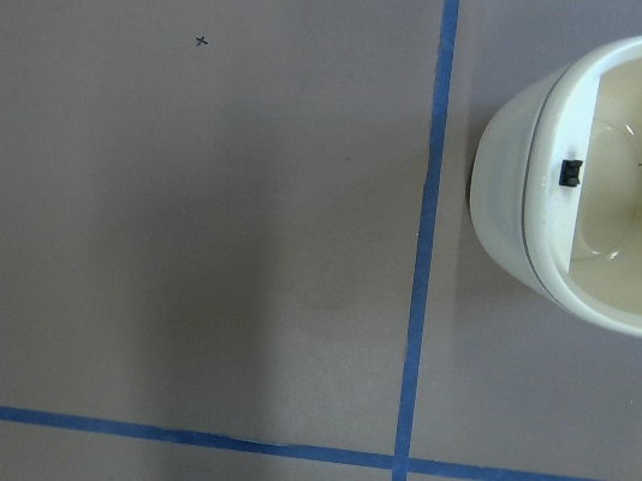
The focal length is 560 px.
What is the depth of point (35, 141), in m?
0.392
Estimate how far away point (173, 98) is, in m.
0.386
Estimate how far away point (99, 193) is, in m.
0.390
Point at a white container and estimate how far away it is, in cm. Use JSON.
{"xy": [593, 241], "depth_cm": 36.7}
